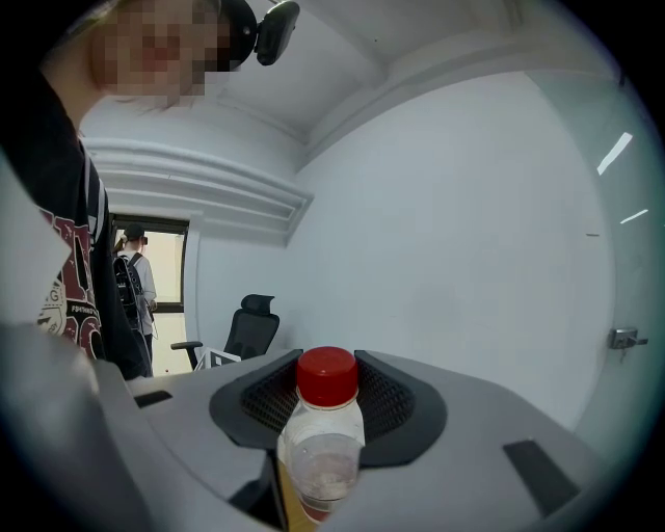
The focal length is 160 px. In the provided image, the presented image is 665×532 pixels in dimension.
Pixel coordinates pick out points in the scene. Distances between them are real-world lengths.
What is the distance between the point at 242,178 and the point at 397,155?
1.18 m

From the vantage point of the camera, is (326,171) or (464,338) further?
(326,171)

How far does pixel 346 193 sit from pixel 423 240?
0.68 m

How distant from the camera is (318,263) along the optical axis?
131.3cm

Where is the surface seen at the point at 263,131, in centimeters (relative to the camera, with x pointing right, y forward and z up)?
(-80.1, 140.9, 162.8)

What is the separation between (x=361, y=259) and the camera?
1.01 meters

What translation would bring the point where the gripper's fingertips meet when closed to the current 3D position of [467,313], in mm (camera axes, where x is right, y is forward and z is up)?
(618, 460, -144)

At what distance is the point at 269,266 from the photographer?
5.251 feet

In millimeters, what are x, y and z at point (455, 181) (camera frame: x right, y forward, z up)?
(617, 601, 440)

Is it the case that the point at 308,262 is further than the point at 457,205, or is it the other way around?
the point at 308,262

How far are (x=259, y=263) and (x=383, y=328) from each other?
130.9cm

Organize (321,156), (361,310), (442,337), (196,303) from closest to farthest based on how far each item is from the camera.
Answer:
(442,337) < (361,310) < (196,303) < (321,156)

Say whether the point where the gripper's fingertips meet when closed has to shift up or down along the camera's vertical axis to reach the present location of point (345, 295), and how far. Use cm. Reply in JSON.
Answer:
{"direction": "down", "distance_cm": 12.9}

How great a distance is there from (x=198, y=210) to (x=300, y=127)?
165.0 cm

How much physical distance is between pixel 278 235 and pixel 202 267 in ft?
2.76

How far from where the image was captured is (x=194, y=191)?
1083mm

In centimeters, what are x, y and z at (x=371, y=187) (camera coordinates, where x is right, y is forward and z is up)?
(26.7, 96.4, 55.0)

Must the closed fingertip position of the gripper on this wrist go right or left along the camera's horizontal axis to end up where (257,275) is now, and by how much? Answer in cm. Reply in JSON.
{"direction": "left", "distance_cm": 75.0}

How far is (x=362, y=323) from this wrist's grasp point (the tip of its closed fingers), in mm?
944

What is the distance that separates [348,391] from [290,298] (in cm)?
161.8

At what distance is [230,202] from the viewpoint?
1.31m

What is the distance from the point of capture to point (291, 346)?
5.170 ft

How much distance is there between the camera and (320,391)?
72mm

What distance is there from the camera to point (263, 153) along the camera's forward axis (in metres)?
1.44

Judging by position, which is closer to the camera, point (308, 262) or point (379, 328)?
point (379, 328)

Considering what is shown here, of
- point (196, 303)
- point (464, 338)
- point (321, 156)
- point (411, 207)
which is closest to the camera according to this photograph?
point (464, 338)

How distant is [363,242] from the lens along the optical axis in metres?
1.00
